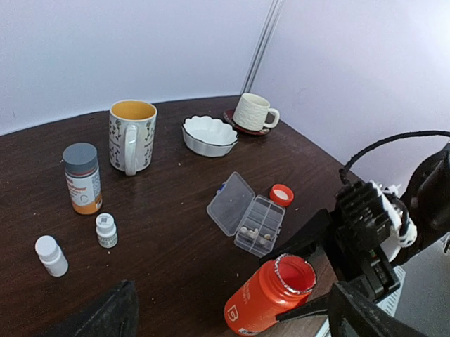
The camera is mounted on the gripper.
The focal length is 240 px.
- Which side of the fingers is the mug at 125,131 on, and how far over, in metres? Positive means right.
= -0.178
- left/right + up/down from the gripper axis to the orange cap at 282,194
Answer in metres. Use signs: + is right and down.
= (+0.106, +0.161)
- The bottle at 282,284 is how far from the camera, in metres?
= 0.168
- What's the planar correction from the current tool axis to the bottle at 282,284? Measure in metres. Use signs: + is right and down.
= (+0.038, +0.060)
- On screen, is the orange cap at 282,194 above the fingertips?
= yes
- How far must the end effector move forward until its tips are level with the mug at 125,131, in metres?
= 0.292
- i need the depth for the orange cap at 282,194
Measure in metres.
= 0.510
